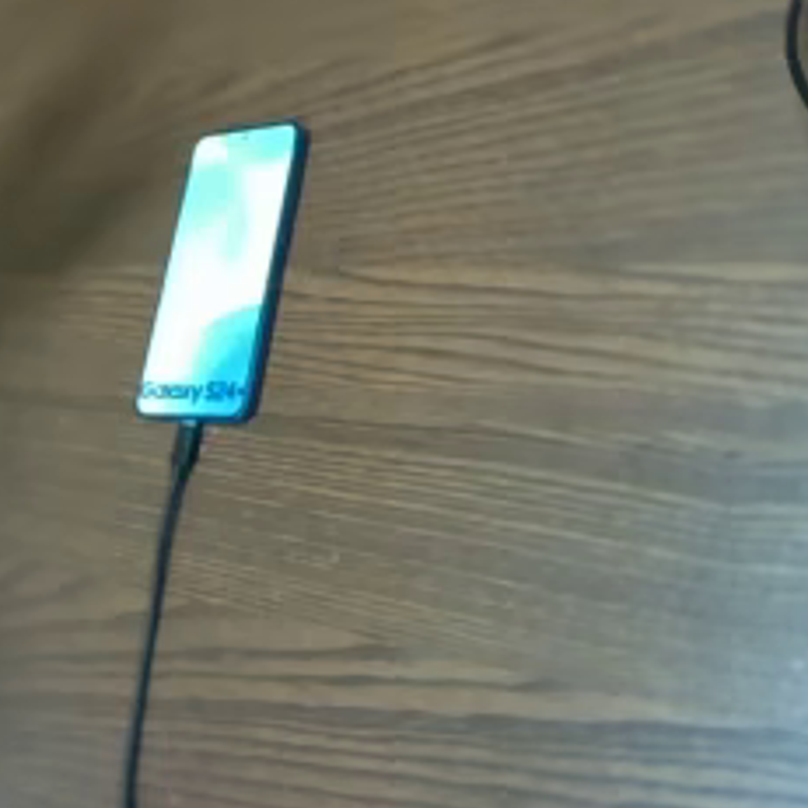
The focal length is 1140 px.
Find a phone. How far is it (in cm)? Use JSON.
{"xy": [243, 183], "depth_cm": 60.5}
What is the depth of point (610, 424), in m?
0.45
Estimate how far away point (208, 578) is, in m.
0.53
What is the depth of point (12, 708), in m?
0.57
